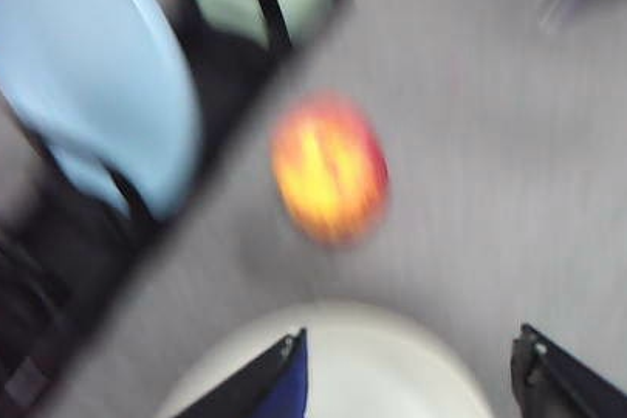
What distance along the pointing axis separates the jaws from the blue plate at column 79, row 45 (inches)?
Roughly 14.4 inches.
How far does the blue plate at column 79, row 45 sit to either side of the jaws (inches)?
About 8.6 inches to the left.
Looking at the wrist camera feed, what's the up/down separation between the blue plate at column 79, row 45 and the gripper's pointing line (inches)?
Approximately 0.4 inches up.
